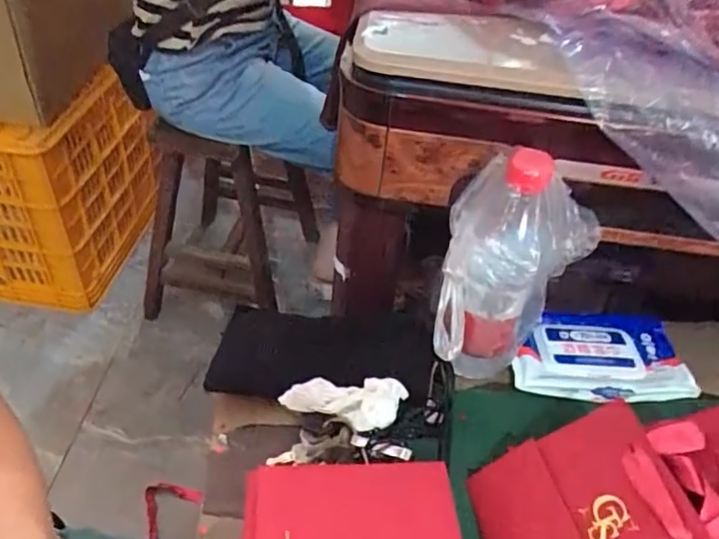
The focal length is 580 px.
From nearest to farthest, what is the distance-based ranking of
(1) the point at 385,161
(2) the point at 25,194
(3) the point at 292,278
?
(1) the point at 385,161 → (2) the point at 25,194 → (3) the point at 292,278

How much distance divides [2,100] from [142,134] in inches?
10.40

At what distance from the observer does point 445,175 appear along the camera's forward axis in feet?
1.544

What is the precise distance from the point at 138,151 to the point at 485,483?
989mm

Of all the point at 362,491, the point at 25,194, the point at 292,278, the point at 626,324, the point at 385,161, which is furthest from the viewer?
the point at 292,278

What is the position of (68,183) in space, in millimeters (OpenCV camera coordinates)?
(-550, -163, 1070)

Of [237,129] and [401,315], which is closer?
[401,315]

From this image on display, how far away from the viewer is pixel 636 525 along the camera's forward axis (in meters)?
0.385

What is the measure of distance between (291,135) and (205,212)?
0.641 meters

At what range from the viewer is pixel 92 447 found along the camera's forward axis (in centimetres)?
97.8

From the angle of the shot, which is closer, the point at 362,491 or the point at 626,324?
the point at 362,491

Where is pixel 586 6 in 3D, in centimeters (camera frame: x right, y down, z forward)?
(17.5, -20.4, 46.0)

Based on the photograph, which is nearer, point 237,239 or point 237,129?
point 237,129

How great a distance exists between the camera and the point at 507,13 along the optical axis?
499 mm

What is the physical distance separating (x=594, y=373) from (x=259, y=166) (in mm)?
867

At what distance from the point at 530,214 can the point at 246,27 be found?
612mm

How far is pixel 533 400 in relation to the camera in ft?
1.756

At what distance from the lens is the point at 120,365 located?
43.51 inches

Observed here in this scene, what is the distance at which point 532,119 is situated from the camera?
0.430 meters

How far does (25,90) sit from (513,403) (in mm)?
901

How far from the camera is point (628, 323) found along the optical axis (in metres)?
0.599

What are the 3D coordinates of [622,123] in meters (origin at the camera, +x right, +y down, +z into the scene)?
(0.187, -0.104, 0.424)

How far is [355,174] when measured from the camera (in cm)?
48.7
